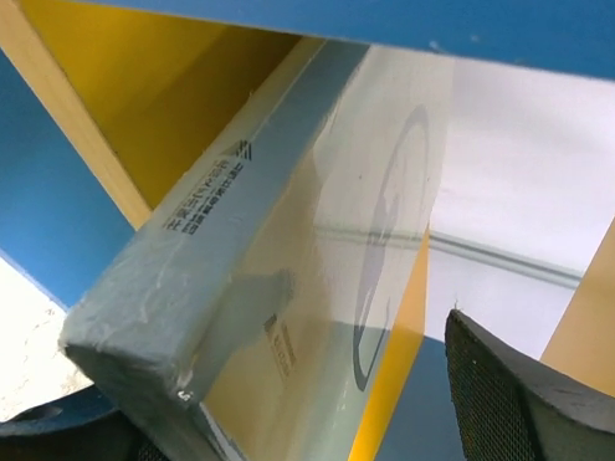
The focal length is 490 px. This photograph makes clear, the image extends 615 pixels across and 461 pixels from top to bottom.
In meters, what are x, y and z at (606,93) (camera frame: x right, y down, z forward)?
(0.287, -0.131, 0.452)

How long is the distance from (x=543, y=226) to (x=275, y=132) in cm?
75.3

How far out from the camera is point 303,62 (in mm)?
117

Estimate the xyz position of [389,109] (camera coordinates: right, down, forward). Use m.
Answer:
(0.025, -0.036, 0.146)

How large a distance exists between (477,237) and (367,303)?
0.796 metres

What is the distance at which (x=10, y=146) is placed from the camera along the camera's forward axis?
21.7cm

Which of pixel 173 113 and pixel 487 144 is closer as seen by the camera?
pixel 173 113

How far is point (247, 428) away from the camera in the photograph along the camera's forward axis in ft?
0.284

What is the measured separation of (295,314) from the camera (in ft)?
0.330

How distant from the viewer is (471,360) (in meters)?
0.112

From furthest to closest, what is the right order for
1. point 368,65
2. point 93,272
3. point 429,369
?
1. point 429,369
2. point 93,272
3. point 368,65

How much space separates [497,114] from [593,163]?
0.129 m

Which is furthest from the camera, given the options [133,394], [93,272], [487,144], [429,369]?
[487,144]

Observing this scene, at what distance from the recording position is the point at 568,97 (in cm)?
48.0

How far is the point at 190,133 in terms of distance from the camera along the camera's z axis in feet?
0.372

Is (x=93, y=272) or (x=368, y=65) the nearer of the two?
(x=368, y=65)

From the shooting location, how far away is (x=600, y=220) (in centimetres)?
66.0

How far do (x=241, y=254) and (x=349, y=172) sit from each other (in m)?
0.053

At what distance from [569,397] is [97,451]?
0.075m

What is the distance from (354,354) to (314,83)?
0.294 feet

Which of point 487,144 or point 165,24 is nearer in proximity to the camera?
point 165,24

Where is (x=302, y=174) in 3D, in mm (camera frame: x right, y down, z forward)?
(-1, -10, 92)

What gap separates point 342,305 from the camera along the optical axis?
13.5cm
